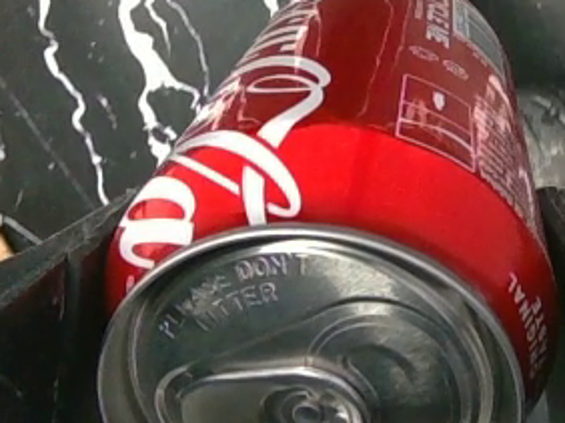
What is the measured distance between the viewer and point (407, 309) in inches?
3.68

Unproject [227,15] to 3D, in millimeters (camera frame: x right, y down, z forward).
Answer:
(-18, -64, 257)

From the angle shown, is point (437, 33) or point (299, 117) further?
point (437, 33)

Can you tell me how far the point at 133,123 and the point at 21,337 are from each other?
0.197m

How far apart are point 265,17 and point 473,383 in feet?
0.585

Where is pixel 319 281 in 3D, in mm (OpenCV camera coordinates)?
(5, 8, 94)

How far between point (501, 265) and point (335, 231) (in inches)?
0.89

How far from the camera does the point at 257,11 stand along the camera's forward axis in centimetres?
25.2

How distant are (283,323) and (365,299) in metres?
0.011

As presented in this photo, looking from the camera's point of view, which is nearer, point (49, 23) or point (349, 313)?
point (349, 313)

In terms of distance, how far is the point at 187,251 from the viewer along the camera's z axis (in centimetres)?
9.5

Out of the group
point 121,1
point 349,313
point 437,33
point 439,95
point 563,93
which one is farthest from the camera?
point 121,1

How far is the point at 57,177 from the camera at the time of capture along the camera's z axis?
30.9cm

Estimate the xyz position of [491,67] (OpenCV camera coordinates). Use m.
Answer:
(0.039, -0.027, 0.143)

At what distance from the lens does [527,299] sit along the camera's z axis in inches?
3.95

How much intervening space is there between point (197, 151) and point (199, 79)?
16.9cm

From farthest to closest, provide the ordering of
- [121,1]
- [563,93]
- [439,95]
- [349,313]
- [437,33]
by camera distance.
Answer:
[121,1] > [563,93] > [437,33] > [439,95] > [349,313]

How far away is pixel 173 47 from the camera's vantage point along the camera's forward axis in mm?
269

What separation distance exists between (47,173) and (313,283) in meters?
0.235

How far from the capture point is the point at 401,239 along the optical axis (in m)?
0.093

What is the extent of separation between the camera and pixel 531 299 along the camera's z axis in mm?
102

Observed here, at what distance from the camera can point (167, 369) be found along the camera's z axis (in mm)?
105

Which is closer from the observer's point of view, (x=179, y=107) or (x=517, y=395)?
(x=517, y=395)
